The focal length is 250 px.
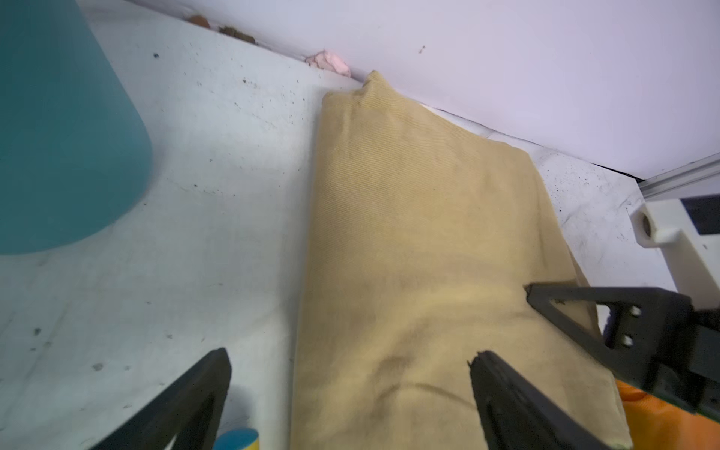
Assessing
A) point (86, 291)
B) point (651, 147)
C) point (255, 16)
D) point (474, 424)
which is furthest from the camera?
point (651, 147)

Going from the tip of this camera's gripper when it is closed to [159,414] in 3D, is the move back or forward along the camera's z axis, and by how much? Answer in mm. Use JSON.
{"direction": "back", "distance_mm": 32}

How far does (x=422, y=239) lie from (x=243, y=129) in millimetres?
156

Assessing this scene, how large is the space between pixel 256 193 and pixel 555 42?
12.11 inches

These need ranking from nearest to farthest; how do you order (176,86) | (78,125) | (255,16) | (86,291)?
(78,125)
(86,291)
(176,86)
(255,16)

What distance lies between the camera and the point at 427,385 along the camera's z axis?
156mm

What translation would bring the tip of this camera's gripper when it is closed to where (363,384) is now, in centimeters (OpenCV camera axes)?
(0.4, 3.7, 4.9)

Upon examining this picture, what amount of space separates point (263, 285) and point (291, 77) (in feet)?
0.567

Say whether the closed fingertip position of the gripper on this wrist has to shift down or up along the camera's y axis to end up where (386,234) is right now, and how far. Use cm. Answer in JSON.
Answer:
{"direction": "up", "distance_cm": 4.2}

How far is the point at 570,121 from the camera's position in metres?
0.343

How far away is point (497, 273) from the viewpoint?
0.214 m

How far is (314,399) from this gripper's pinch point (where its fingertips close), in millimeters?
61

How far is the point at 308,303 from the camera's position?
0.508 feet

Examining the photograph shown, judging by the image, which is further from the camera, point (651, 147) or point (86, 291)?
point (651, 147)

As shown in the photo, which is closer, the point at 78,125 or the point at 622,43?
the point at 78,125

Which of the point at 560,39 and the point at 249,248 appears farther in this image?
the point at 560,39

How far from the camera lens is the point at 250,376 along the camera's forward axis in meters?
0.146

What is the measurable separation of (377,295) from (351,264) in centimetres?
2.4

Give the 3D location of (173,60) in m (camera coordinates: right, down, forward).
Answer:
(-0.137, -0.113, 0.188)

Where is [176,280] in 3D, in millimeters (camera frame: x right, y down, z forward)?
(-105, 32, 147)

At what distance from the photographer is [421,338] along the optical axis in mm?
164

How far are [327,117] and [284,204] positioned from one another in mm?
75

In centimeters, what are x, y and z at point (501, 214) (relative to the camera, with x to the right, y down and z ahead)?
(13.8, -0.7, 24.0)

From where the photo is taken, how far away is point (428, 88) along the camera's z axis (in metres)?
0.282

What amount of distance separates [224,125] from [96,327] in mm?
136

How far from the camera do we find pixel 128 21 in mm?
183

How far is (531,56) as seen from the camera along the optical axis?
0.837 feet
